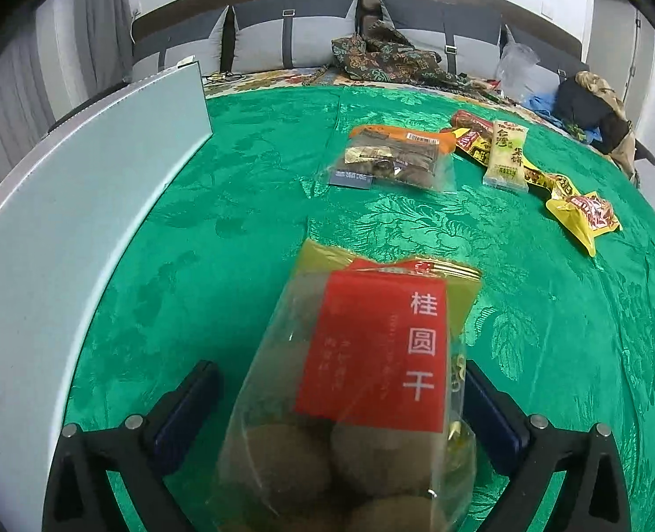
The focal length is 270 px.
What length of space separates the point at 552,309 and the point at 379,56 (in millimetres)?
966

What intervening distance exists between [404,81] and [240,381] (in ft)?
3.093

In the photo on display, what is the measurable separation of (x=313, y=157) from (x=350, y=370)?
208mm

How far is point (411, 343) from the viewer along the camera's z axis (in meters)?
0.063

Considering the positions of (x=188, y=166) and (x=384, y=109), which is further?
(x=384, y=109)

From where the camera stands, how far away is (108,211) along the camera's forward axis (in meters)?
0.143

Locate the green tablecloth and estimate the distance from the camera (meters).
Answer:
(243, 202), 0.191 meters

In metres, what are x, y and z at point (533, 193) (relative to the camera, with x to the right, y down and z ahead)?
(0.199, -0.075, 0.204)

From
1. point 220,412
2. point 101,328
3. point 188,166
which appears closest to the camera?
point 220,412

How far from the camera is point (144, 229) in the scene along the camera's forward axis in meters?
0.179

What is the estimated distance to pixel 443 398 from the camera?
53 millimetres

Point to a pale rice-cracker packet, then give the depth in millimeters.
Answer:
[506, 155], 198 millimeters

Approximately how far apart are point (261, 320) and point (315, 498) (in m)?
0.093

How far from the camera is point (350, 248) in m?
0.157

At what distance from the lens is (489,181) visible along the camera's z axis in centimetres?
20.2

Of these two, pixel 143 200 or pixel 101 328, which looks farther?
pixel 143 200

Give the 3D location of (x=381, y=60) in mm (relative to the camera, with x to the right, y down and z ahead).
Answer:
(175, -705, 726)

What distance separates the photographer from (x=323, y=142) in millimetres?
250

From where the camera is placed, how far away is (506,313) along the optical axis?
0.125 metres
